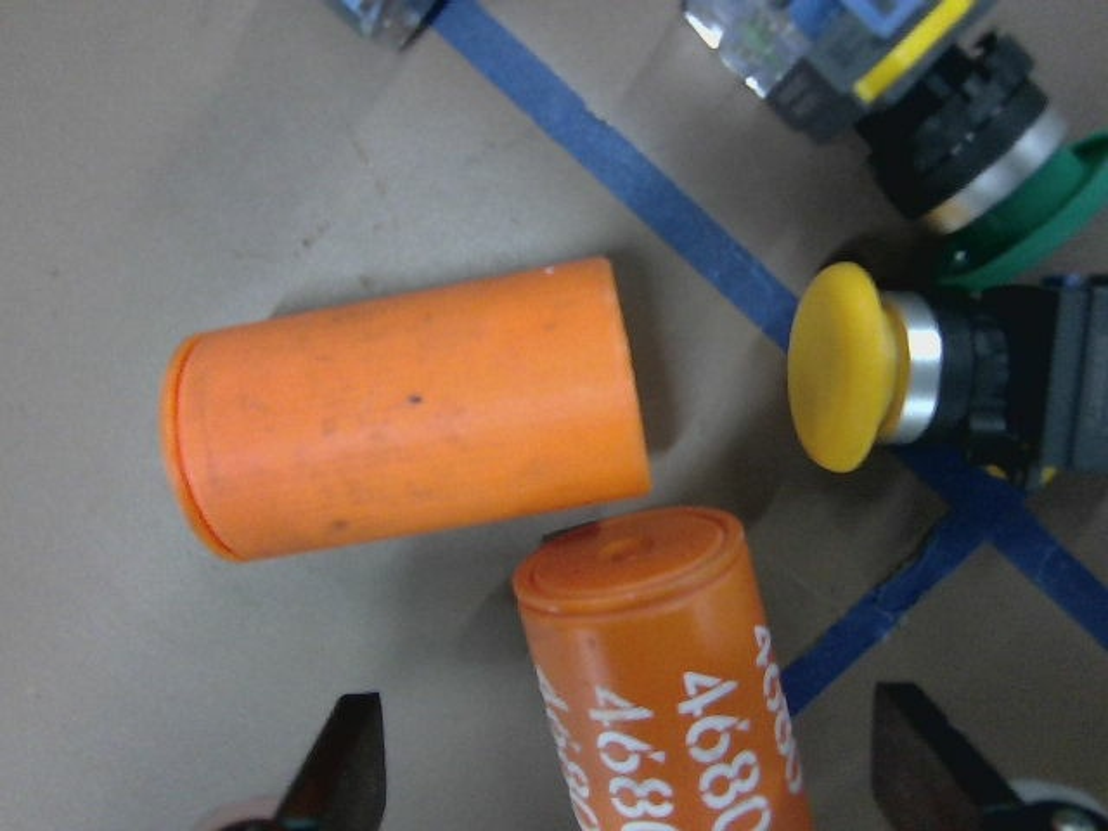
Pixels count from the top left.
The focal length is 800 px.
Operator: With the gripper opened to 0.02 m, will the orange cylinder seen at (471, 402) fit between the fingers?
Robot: Nope.
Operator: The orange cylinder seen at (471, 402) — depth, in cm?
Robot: Around 13.1 cm.
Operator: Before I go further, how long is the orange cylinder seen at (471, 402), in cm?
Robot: Around 7.9 cm.
